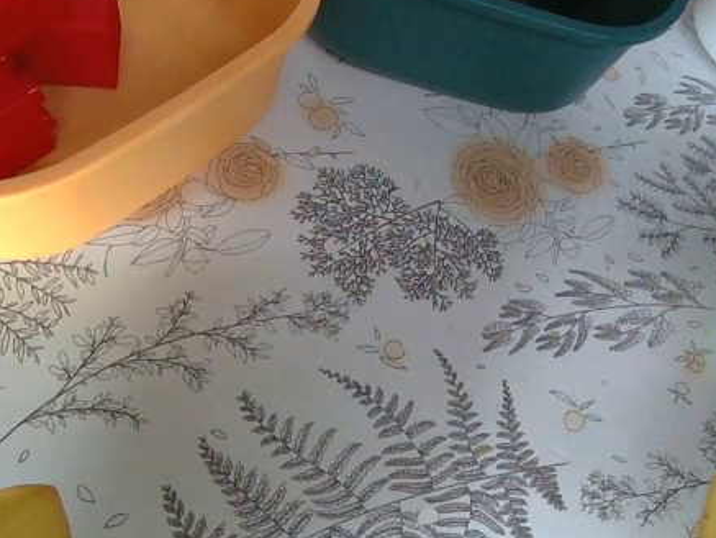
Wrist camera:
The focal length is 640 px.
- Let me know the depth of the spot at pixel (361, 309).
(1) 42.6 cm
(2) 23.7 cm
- 2
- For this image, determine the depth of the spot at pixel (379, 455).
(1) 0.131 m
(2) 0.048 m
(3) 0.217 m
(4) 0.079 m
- 3
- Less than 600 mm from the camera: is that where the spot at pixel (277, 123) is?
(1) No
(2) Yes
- 2
